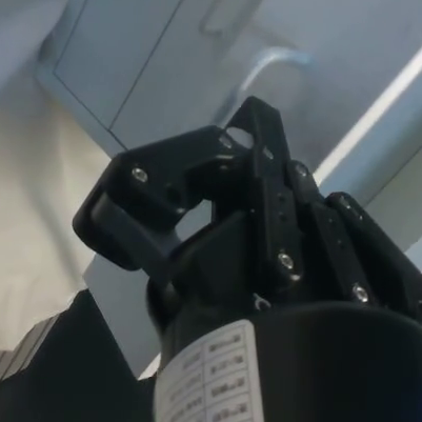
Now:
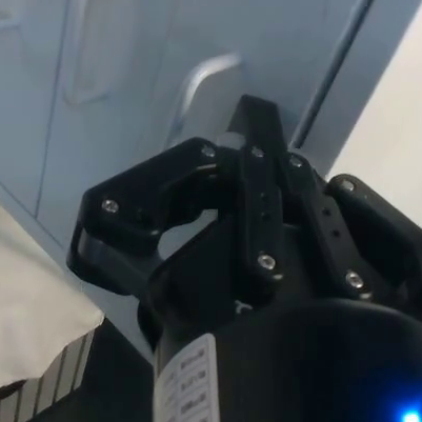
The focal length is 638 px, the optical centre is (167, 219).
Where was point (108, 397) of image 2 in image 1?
[54, 381]
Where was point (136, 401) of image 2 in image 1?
[82, 388]
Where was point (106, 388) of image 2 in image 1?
[53, 373]
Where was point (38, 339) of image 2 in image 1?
[22, 313]
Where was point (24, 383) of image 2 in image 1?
out of view
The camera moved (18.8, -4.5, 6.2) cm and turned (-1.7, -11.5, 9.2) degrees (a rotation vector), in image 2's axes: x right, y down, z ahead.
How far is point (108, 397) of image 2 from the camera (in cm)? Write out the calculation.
In image 1: (54, 381)
Lens distortion: small
Without the rotation = (54, 381) rotated by (1.7, 11.5, -9.2) degrees = (208, 365)
Parallax in x = 208 - 108 = 100 px
Pixels from centre = 208 - 167 = 41 px
Depth = (focal length * move right - pixels from centre * move ahead) / parallax = (638 * 18.8 - 41 * 6.2) / 100 = (11994.4 - 254.2) / 100 = 11740.2 / 100 = 117.4 cm
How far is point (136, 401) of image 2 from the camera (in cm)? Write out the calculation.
In image 1: (82, 388)
Lens distortion: small
Without the rotation = (82, 388) rotated by (1.7, 11.5, -9.2) degrees = (237, 369)
Parallax in x = 237 - 136 = 101 px
Pixels from centre = 237 - 167 = 70 px
Depth = (focal length * move right - pixels from centre * move ahead) / parallax = (638 * 18.8 - 70 * 6.2) / 101 = (11994.4 - 434) / 101 = 11560.4 / 101 = 114.5 cm
